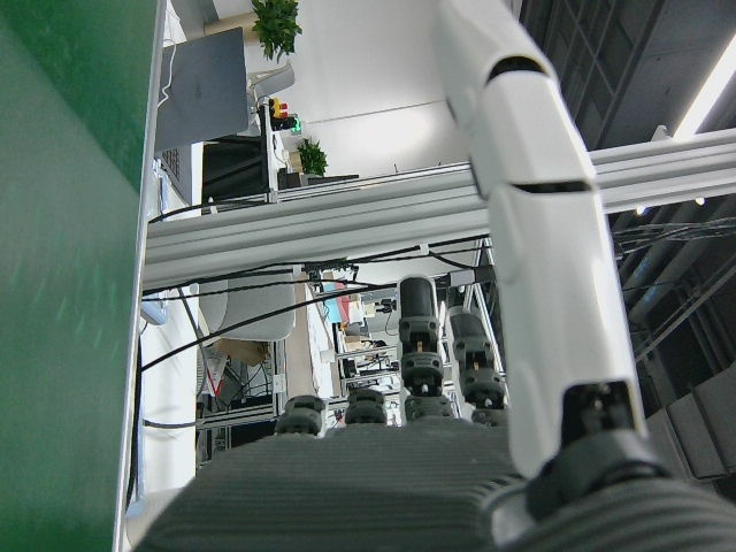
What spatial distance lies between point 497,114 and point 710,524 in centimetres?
8.6

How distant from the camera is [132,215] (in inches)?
14.34

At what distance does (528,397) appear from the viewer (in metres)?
0.100

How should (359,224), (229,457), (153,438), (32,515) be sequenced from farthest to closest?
(153,438), (359,224), (32,515), (229,457)

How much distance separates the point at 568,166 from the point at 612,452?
2.17 inches

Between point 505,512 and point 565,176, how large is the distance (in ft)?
0.213

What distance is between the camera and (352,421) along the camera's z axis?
216 mm

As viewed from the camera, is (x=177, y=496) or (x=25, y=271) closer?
(x=177, y=496)

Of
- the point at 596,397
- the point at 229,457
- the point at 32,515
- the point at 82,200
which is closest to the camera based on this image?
the point at 596,397

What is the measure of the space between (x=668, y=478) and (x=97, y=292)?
29.2 cm

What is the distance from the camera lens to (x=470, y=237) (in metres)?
0.532

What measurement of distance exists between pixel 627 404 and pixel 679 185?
0.506 m

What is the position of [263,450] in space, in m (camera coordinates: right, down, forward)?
(-0.024, 0.038, 0.119)

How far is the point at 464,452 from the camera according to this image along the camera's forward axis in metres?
0.115

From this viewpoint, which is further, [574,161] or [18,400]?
[18,400]

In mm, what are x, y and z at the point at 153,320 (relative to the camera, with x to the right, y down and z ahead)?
(-340, 63, 839)

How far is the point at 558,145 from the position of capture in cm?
11.0

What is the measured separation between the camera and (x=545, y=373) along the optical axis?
0.322ft

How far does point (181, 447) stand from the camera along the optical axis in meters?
1.054

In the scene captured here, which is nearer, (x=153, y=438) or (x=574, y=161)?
(x=574, y=161)

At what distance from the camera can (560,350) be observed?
0.320 ft

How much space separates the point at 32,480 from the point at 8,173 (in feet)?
0.431

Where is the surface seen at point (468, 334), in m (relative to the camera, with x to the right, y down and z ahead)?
(0.044, 0.024, 0.238)
